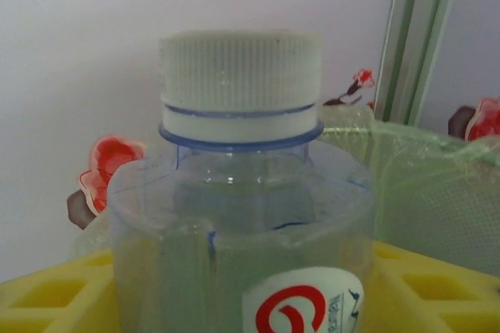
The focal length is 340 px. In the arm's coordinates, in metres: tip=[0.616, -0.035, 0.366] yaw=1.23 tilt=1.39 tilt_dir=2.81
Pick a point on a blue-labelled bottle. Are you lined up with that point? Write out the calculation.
Blue-labelled bottle: pixel (243, 230)
Spot straight below the gripper: (243, 256)
Offset right in the picture ≈ 0.003 m
Offset up in the picture ≈ -0.016 m, ignoring height (the point only appears above the landing spot because of the viewpoint)
Picture right, in the arm's axes = (cos(yaw), sin(yaw)) = (cos(1.23), sin(1.23)) = (0.334, 0.942)
Picture up, in the arm's axes = (-sin(yaw), cos(yaw)) = (-0.942, 0.334)
Move = offset right × picture right + offset up × picture up = 0.003 × (0.334, 0.942) + (-0.016) × (-0.942, 0.334) = (0.016, -0.003) m
Target = tip + move = (0.616, -0.035) + (0.016, -0.003) = (0.632, -0.038) m
Distance to move = √(0.016² + (-0.003)²) = 0.016 m
Lined up (within 0.02 m)? 0.016 < 0.02, so yes
